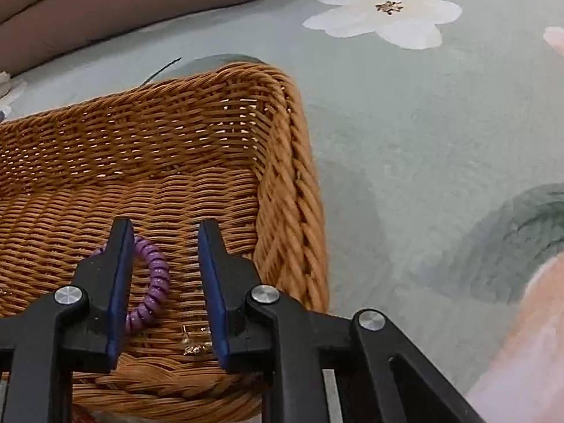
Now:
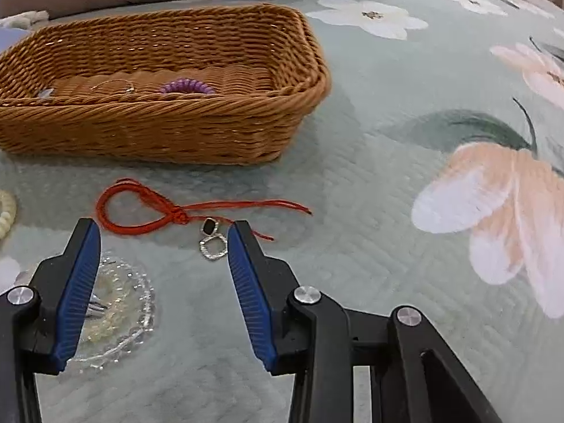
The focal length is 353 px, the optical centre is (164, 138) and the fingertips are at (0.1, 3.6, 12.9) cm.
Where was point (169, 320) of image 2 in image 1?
out of view
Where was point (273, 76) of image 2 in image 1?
[259, 190]
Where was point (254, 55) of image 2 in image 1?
[230, 147]
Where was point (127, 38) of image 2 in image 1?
[59, 142]
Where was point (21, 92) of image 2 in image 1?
out of view
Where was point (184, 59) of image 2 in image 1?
[136, 167]
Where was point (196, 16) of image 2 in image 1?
[138, 104]
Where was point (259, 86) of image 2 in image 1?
[235, 221]
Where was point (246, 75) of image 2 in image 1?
[220, 190]
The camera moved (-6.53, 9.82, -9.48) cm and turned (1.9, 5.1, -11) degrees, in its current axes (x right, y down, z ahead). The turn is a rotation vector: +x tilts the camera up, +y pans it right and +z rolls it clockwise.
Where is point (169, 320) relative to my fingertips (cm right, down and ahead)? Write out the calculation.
Match in image 1: out of view, so can't triangulate
Estimated depth ≈ 14.9 cm
Right of the camera ≈ 0.2 cm
Down from the camera ≈ 8.5 cm
Offset = (right, down, depth) - fingertips = (0.2, 8.5, 14.9) - (0.1, 3.6, 12.9) = (0.1, 4.9, 2.0) cm
Between the fingers? no
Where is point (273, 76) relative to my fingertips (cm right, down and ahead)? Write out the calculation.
Match in image 1: (259, 190)
Lens distortion: small
Corrected for the turn = (259, 190) rotated by (-1.9, -5.1, 11) degrees = (214, 215)
Disparity in y = 215 - 76 = 139 px
Pixels from centre = 215 - 138 = 77 px
Depth = (focal length × move down - pixels from centre × move ahead) / disparity = (353 × 9.82 - 77 × (-9.48)) / 139 = (3466.46 - (-729.96)) / 139 = 4196.42 / 139 = 30.2 cm
Right of the camera ≈ 9.8 cm
Down from the camera ≈ -5.6 cm
Offset = (right, down, depth) - fingertips = (9.8, -5.6, 30.2) - (0.1, 3.6, 12.9) = (9.7, -9.2, 17.3) cm
Between the fingers? no
